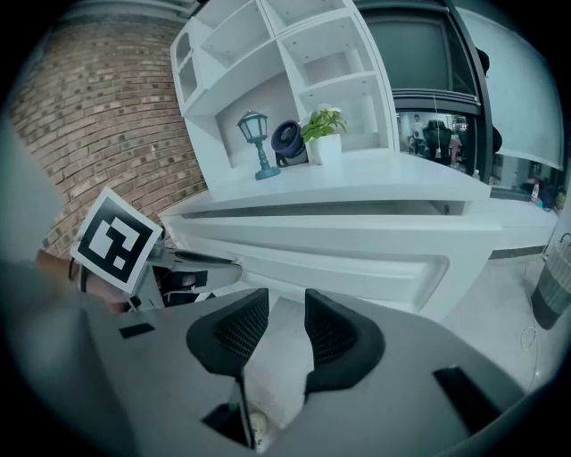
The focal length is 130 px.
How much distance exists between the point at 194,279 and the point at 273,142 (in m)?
0.607

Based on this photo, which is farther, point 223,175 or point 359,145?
point 223,175

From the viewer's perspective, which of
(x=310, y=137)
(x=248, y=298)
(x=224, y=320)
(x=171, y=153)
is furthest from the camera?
(x=171, y=153)

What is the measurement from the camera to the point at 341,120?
0.257m

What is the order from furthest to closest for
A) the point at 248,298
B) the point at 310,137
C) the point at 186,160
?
the point at 186,160, the point at 310,137, the point at 248,298

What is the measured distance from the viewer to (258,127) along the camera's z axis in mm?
297

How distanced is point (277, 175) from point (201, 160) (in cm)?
72.8

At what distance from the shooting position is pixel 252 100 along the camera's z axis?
2.164 ft

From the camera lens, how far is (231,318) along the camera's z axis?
0.065 m

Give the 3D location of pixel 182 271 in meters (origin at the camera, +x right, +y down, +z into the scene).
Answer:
(-0.098, 0.045, 0.106)

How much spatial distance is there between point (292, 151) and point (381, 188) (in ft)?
1.639

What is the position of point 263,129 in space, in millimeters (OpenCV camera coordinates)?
(-57, -249, 311)

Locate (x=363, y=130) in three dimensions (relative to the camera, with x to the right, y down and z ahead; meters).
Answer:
(0.378, -0.452, 0.519)

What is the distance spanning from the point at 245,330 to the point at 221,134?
1.196 m

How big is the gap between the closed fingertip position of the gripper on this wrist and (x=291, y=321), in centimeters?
68.6

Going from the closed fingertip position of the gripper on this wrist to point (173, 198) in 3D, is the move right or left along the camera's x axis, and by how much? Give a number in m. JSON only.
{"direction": "left", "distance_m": 0.722}

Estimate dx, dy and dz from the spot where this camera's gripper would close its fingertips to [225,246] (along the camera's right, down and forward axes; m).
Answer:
(-0.092, -0.016, 0.104)

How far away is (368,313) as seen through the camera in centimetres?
6.2

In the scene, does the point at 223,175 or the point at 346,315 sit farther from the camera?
the point at 223,175

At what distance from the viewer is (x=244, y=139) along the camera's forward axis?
83.8cm

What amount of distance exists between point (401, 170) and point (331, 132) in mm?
200

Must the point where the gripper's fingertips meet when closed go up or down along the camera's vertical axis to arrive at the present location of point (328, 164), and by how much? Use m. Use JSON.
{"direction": "up", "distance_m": 0.196}

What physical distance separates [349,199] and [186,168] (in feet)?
3.497

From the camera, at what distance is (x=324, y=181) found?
6.15 inches

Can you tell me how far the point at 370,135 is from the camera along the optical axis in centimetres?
48.0

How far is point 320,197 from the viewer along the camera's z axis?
134 millimetres
